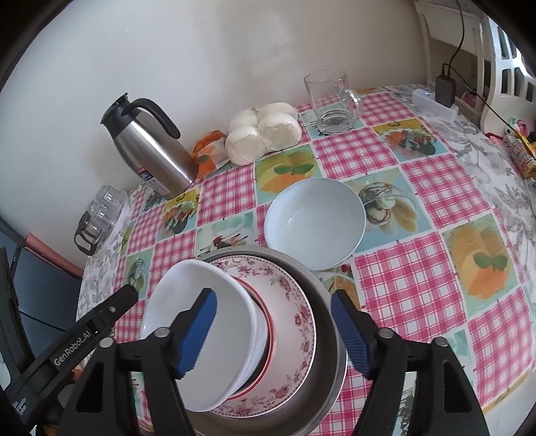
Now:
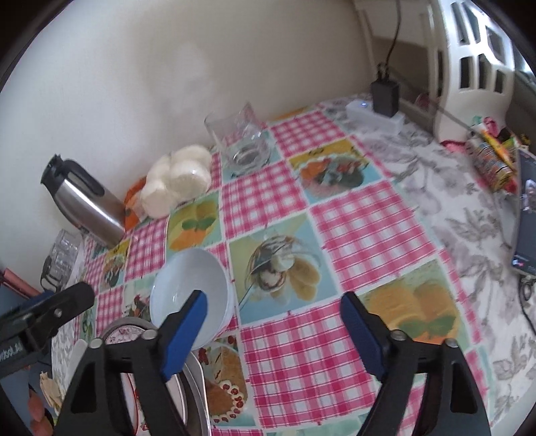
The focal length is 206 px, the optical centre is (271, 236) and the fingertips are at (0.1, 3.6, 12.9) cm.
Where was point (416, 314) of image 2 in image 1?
[483, 250]
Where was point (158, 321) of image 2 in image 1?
[274, 245]
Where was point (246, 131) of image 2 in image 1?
[344, 96]
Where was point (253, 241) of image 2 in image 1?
[356, 185]
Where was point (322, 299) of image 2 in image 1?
[421, 231]
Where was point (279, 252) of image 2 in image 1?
[382, 194]
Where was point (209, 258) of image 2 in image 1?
[336, 185]
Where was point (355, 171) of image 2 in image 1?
[428, 143]
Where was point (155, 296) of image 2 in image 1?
[270, 224]
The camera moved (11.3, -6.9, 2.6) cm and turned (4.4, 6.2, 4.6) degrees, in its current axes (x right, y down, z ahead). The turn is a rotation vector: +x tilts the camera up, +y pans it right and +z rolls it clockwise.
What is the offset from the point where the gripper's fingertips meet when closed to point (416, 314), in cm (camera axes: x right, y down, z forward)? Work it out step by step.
Match in image 1: (483, 250)
Lens distortion: too large to triangulate
Depth by eye ≈ 16.0 cm
Right of the camera ≈ 14.6 cm
Down from the camera ≈ 7.9 cm
Offset = (right, down, depth) - fingertips = (14.6, 7.9, 16.0) - (0.1, 3.6, 12.9) = (14.5, 4.3, 3.1) cm
Between the fingers? no
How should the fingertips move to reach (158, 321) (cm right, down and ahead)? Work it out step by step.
Match in image 1: (274, 245)
Lens distortion: too large to triangulate
Depth by eye ≈ 19.8 cm
Right of the camera ≈ -13.1 cm
Down from the camera ≈ 9.9 cm
Offset = (right, down, depth) - fingertips = (-13.1, 9.9, 19.8) - (0.1, 3.6, 12.9) = (-13.2, 6.3, 6.9) cm
Between the fingers? no
